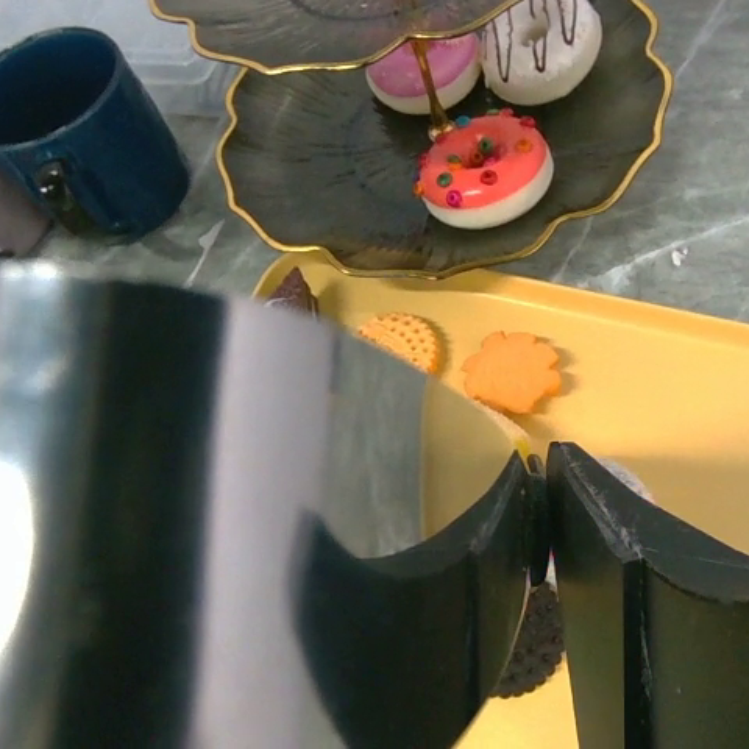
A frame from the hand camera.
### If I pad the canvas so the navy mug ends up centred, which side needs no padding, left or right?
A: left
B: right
B

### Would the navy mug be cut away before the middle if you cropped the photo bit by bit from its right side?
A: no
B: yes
A

